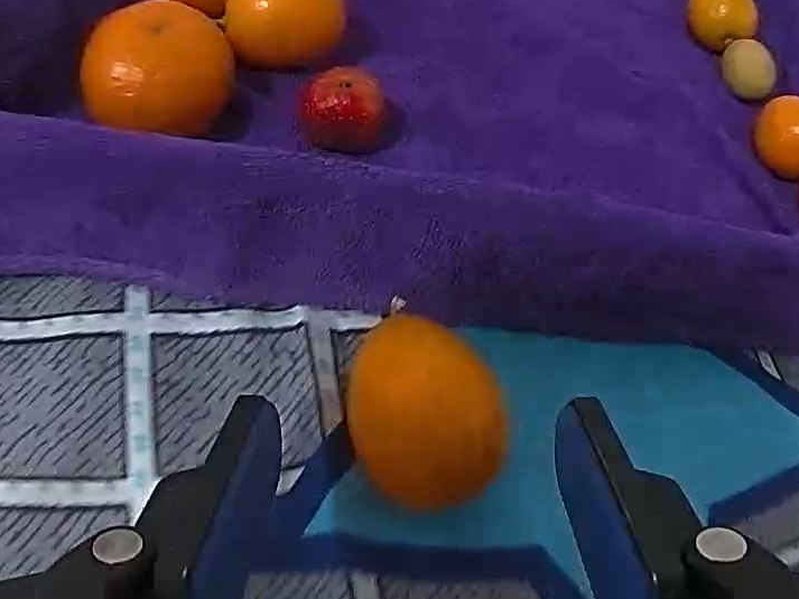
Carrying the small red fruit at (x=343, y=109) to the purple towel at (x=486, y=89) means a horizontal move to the right in the frame.
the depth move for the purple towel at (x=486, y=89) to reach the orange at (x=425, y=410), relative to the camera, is closer
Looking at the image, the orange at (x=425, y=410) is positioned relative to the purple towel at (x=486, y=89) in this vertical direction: down.
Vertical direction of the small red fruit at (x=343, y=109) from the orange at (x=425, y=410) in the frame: up
